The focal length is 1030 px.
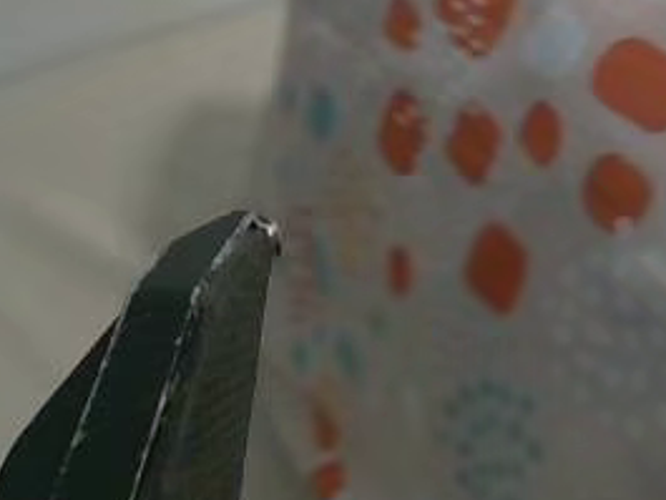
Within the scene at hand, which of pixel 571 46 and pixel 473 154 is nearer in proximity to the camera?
pixel 571 46

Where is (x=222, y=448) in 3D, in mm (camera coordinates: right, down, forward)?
(-10, 18, 95)

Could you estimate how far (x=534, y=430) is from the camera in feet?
1.11

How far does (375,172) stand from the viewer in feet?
1.40

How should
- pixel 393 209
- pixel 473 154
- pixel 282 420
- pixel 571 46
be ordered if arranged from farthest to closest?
pixel 282 420 > pixel 393 209 > pixel 473 154 > pixel 571 46

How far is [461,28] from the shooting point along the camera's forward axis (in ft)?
1.22

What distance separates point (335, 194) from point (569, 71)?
0.540ft

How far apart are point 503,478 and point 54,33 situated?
654 mm

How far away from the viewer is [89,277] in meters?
0.73

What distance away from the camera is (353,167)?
445 millimetres

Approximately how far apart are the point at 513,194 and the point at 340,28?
148 mm

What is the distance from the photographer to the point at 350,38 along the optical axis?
0.44 meters

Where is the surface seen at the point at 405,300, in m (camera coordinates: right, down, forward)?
(0.029, 0.020, 0.410)

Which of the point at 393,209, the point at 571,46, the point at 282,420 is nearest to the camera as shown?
the point at 571,46

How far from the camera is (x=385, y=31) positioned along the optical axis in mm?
418

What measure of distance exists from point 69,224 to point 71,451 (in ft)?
2.37

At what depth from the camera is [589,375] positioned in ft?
1.02

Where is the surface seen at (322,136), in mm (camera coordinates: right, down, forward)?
(-5, -52, 468)

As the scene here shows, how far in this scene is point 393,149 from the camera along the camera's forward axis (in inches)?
16.27

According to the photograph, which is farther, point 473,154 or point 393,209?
point 393,209

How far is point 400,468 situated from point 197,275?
0.35 m

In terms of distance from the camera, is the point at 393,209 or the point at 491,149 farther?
the point at 393,209
